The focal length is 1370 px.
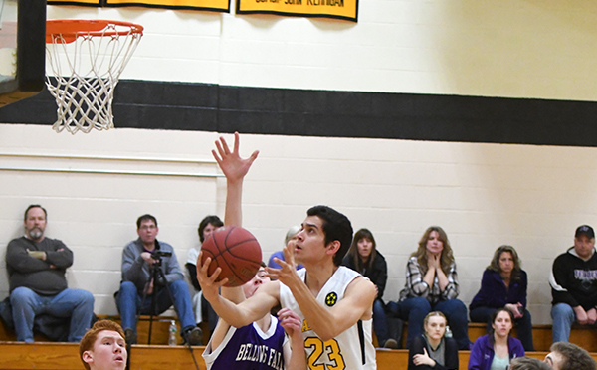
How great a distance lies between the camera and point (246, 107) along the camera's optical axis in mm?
16422

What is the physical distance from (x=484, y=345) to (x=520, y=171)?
13.5 ft

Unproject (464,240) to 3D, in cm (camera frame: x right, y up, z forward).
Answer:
(204, -68, 1687)

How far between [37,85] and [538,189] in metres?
11.3

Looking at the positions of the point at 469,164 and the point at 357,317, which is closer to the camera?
the point at 357,317

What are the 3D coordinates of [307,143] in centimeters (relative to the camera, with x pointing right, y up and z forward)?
(11, 50, 1659)

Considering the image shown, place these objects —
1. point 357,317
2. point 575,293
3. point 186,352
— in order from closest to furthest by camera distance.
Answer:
point 357,317, point 186,352, point 575,293

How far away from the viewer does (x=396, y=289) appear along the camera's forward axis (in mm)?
16578

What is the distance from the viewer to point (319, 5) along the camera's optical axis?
54.4ft

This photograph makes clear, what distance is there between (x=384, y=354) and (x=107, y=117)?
13.7 ft

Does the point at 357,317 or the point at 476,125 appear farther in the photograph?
the point at 476,125

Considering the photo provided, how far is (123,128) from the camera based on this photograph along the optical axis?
1584cm

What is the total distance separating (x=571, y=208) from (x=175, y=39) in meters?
5.39

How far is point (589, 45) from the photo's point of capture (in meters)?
17.5

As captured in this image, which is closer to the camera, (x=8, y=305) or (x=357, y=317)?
(x=357, y=317)

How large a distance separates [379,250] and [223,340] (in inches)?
353

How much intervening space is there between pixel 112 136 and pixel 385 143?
11.1 ft

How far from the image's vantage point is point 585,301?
15.8 meters

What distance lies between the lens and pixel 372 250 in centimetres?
1547

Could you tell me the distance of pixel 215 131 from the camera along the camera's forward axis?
16.2 meters

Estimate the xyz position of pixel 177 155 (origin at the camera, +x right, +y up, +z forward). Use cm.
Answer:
(-141, 34, 1594)

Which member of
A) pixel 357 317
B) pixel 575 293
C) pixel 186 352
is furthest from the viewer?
pixel 575 293

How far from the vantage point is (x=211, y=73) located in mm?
16203
